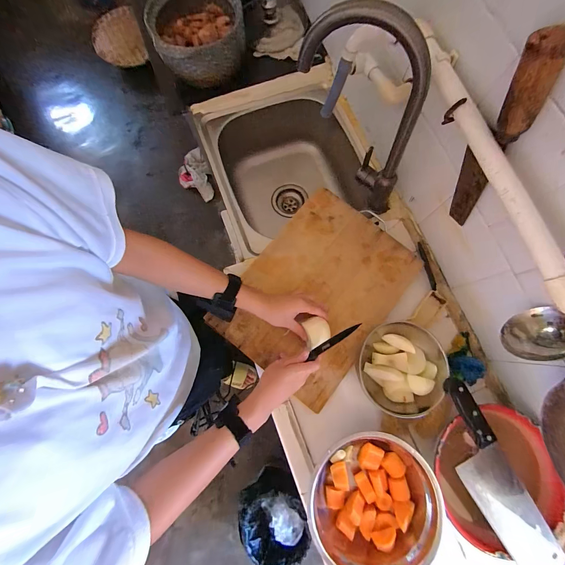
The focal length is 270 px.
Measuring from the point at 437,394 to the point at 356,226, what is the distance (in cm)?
34.8

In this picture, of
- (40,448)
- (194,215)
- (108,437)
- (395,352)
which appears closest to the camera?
(40,448)

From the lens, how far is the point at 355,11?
0.321m

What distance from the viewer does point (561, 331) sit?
13.41 inches

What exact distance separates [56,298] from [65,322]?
20 millimetres

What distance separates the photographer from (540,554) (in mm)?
410

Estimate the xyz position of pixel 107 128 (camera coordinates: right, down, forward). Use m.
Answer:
(-1.039, -0.911, 1.589)

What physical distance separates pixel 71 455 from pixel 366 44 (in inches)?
24.15

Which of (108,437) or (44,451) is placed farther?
(108,437)

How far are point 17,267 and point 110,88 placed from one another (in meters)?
1.972

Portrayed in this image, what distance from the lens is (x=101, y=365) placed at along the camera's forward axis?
0.235 m

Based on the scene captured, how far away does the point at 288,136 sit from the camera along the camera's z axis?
806 mm

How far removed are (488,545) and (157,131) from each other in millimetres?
1981

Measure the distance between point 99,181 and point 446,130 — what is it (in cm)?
52.8

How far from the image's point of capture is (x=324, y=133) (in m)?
0.795

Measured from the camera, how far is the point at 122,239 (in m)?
0.331

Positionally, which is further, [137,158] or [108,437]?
[137,158]

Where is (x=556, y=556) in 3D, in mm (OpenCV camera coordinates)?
(418, 417, 408)

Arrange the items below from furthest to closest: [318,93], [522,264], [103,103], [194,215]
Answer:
1. [103,103]
2. [194,215]
3. [318,93]
4. [522,264]

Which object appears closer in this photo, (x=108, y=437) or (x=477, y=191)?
(x=108, y=437)

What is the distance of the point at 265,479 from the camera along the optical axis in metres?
0.950

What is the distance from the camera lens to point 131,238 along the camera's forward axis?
0.350m

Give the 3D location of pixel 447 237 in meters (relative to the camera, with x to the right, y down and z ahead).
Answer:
(0.350, -0.096, 0.567)
